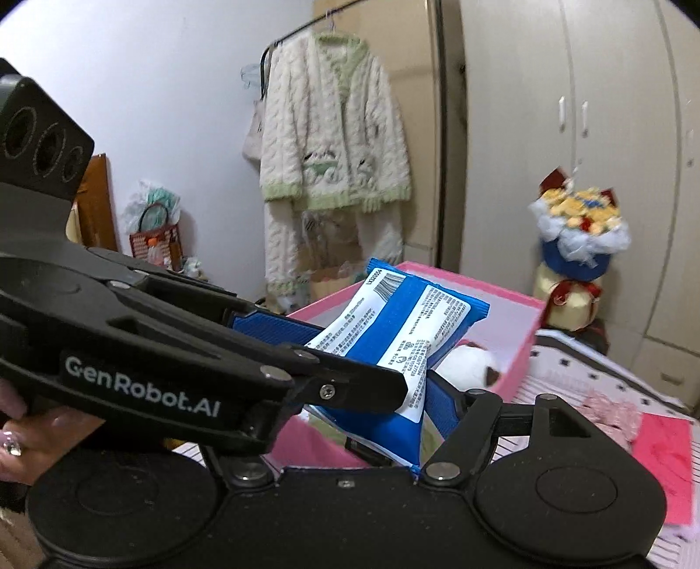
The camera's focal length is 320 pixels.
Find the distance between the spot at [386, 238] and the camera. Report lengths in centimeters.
132.4 centimeters
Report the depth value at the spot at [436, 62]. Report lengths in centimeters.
95.3 centimeters
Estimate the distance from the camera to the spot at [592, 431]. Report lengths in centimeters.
6.4 centimeters
